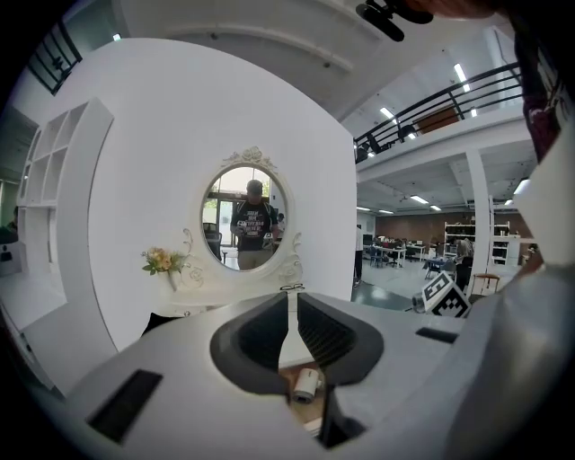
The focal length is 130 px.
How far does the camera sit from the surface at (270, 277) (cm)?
70.6 centimeters
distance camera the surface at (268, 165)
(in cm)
68.0 centimeters
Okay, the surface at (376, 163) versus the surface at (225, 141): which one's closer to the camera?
the surface at (225, 141)
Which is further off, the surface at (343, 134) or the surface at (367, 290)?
the surface at (367, 290)
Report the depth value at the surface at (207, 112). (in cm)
54.2 centimeters
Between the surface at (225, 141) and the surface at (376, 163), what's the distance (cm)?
308.0 centimeters
